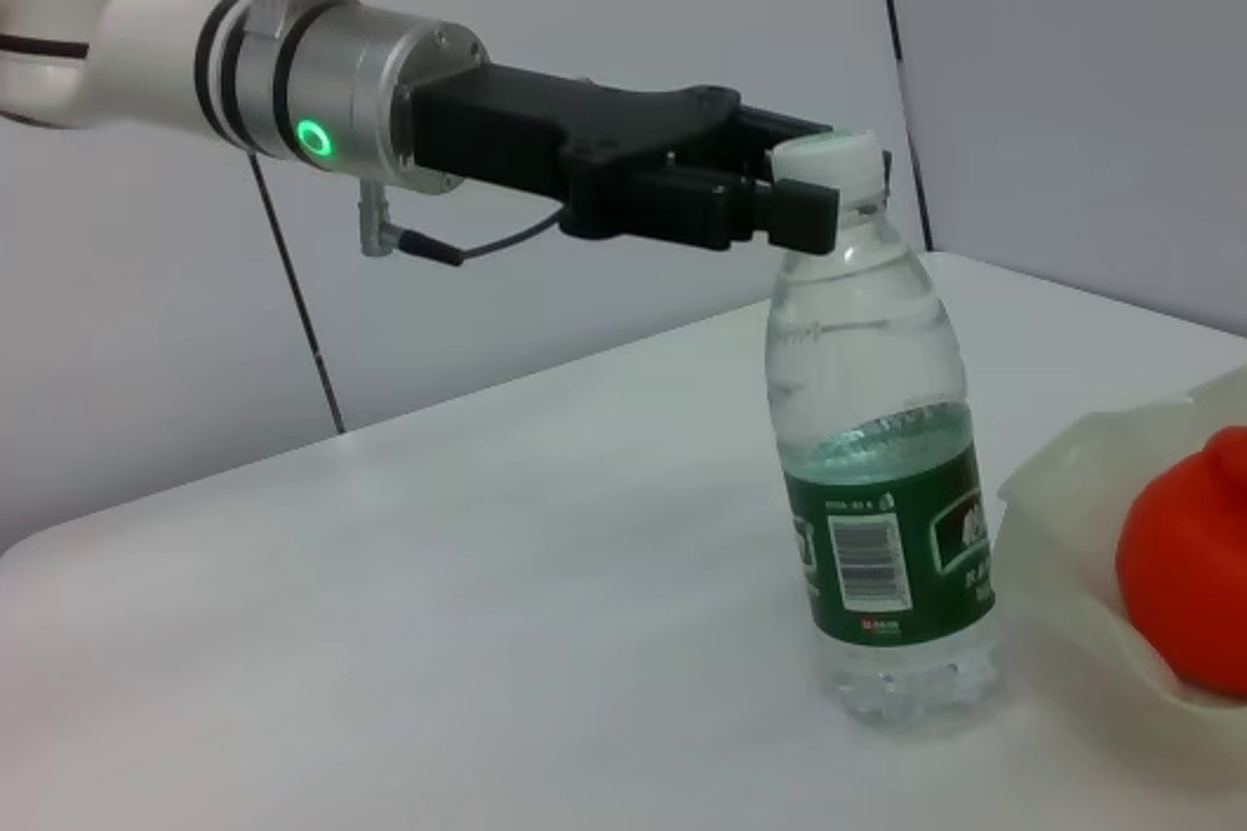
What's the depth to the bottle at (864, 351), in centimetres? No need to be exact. That's 42 cm.
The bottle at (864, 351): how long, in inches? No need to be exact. 7 in end to end.
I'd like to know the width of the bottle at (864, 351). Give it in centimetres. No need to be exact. That'd be about 6 cm.
